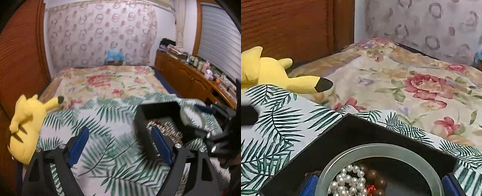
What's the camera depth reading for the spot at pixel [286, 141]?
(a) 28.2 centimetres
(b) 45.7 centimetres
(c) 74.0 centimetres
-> (a) 28.2 centimetres
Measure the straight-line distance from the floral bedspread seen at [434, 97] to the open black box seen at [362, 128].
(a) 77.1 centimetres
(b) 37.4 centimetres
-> (a) 77.1 centimetres
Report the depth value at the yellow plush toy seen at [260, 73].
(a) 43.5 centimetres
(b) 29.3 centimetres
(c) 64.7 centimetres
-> (c) 64.7 centimetres
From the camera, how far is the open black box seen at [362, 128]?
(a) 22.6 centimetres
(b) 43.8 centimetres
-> (a) 22.6 centimetres
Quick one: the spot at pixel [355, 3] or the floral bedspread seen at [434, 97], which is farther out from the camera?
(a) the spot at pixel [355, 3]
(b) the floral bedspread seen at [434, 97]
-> (a) the spot at pixel [355, 3]
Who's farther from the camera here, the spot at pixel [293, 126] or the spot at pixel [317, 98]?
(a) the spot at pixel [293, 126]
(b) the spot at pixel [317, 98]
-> (b) the spot at pixel [317, 98]
